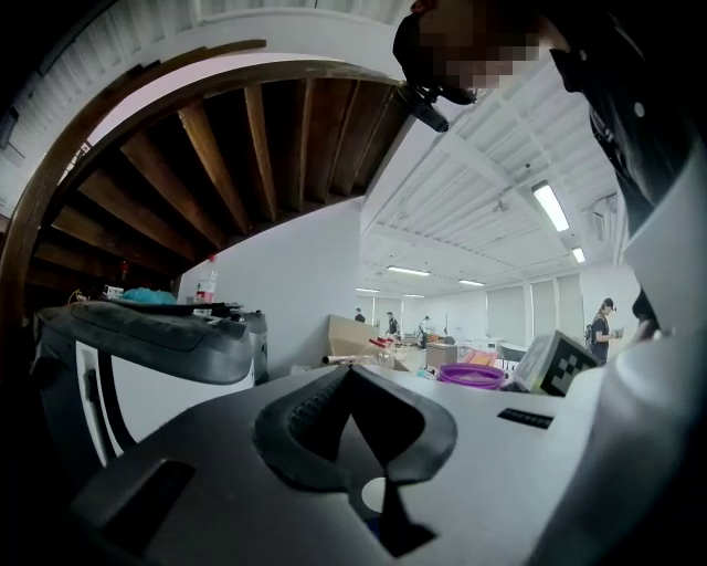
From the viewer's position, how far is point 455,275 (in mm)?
4348

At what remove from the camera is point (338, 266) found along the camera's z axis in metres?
1.682

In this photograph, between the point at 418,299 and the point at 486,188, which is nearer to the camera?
the point at 486,188

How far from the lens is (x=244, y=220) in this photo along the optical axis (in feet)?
4.082

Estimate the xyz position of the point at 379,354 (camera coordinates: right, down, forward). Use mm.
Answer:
(184, 434, 967)

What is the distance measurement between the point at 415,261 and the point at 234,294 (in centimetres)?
366.6

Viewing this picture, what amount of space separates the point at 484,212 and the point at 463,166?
0.973 meters

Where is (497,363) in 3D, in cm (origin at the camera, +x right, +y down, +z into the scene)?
(285.1, 153.6, 240.3)

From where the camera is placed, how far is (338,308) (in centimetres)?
163.1

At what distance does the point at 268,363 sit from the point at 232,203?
52.47 inches

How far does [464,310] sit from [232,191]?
630.1 centimetres

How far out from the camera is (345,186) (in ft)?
5.105

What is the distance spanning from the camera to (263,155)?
2.571 feet

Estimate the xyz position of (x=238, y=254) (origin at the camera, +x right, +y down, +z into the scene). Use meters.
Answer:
(-1.017, -0.262, 1.355)

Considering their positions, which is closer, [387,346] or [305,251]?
[387,346]

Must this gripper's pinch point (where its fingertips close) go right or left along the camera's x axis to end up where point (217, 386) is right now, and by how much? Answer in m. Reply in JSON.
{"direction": "left", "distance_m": 0.269}

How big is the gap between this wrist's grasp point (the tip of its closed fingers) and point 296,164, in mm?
1267

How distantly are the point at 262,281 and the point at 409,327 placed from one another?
4989 millimetres

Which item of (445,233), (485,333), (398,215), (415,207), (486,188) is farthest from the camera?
(485,333)

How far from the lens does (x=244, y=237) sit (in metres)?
1.366

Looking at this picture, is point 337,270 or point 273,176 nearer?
point 273,176

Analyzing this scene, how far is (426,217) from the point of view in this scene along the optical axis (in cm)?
227.0

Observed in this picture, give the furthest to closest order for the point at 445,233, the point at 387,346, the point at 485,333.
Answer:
1. the point at 485,333
2. the point at 445,233
3. the point at 387,346

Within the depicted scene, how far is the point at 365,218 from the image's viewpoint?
2.083m

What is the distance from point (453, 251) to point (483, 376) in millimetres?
3339

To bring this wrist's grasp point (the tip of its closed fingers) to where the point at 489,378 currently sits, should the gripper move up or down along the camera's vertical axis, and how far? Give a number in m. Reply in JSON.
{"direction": "down", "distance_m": 0.190}

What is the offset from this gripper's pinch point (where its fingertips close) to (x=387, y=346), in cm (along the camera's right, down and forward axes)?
(23.2, 34.7, 89.6)
